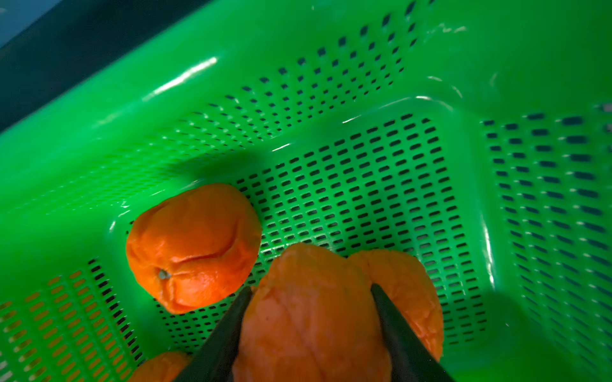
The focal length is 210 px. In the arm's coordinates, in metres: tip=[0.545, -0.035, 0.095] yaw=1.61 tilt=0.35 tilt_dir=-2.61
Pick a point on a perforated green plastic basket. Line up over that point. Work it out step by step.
Perforated green plastic basket: pixel (409, 126)
Going straight down, the gripper lands at: (307, 302)
Offset right in the picture ≈ 0.055 m
Offset up in the picture ≈ 0.076 m
Picture right, in the arm's axes = (cos(yaw), sin(yaw)) = (cos(1.61), sin(1.61)) = (-0.039, 0.999)
Picture up, in the arm's axes = (-sin(yaw), cos(yaw)) = (-0.999, -0.039)
Move = offset right · picture right + offset up · picture up = 0.055 · (-0.039, 0.999) + 0.076 · (-0.999, -0.039) = (-0.078, 0.052) m
New position = tip + move = (0.545, -0.035) + (-0.078, 0.052) = (0.467, 0.017) m
Distance to move = √((-0.078)² + 0.052²) = 0.094 m
Lined up already (within 0.02 m)? 0.094 ≥ 0.02, so no
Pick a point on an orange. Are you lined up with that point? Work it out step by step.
Orange: pixel (194, 240)
Going straight down, the gripper lands at: (307, 302)
Offset right in the picture ≈ -0.060 m
Offset up in the picture ≈ 0.018 m
Picture right, in the arm's axes = (cos(yaw), sin(yaw)) = (cos(1.61), sin(1.61)) = (-0.039, 0.999)
Picture up, in the arm's axes = (-sin(yaw), cos(yaw)) = (-0.999, -0.039)
Move = offset right · picture right + offset up · picture up = -0.060 · (-0.039, 0.999) + 0.018 · (-0.999, -0.039) = (-0.016, -0.061) m
New position = tip + move = (0.545, -0.035) + (-0.016, -0.061) = (0.529, -0.096) m
Distance to move = √((-0.016)² + (-0.061)²) = 0.063 m
Lined up (within 0.02 m)? 0.063 ≥ 0.02, so no
